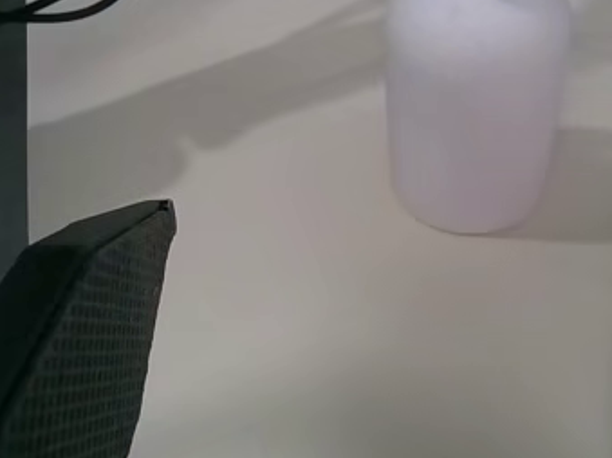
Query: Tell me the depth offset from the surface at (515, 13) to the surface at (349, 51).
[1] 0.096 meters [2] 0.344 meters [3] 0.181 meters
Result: 3
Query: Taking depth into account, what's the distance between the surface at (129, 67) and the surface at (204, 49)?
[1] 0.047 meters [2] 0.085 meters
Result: 1
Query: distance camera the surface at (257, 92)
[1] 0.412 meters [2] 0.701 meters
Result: 1
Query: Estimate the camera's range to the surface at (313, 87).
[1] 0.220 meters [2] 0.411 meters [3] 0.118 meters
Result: 2
